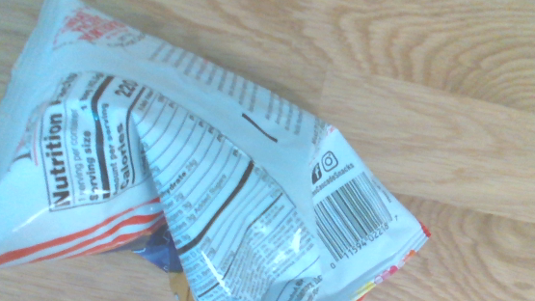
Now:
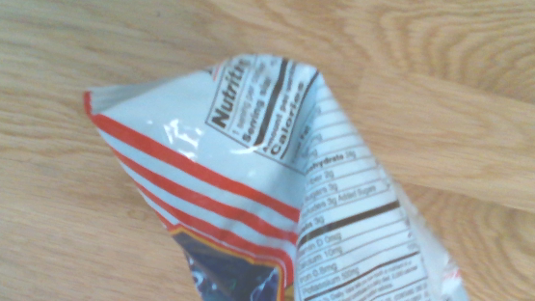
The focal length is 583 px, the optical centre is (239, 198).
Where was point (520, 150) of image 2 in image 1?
[489, 152]
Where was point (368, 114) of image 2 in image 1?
[332, 118]
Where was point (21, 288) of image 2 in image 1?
out of view
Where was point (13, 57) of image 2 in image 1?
out of view
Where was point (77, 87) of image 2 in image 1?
hidden
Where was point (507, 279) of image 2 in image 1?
[485, 287]
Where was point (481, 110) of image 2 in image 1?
[448, 112]
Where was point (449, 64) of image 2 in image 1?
[413, 65]
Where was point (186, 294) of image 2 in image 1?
out of view
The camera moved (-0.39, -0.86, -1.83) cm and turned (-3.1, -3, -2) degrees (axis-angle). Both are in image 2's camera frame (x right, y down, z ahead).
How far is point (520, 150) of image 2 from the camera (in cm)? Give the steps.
Match in image 1: (489, 152)
Lens distortion: small
Without the rotation = (489, 152) rotated by (3.1, 3, 2) degrees = (530, 128)
Disparity in y = 128 − 150 = -22 px
Pixels from centre = 128 − 198 = -70 px
Depth = (focal length × move down − pixels from centre × move ahead) / disparity = (583 × (-0.86) − (-70) × (-1.83)) / (-22) = (-501.38 − 128.1) / (-22) = -629.48 / (-22) = 28.6 cm
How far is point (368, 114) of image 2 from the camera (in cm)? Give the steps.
Match in image 1: (332, 118)
Lens distortion: small
Without the rotation = (332, 118) rotated by (3.1, 3, 2) degrees = (368, 89)
Disparity in y = 89 − 114 = -25 px
Pixels from centre = 89 − 198 = -109 px
Depth = (focal length × move down − pixels from centre × move ahead) / disparity = (583 × (-0.86) − (-109) × (-1.83)) / (-25) = (-501.38 − 199.47) / (-25) = -700.85 / (-25) = 28.0 cm
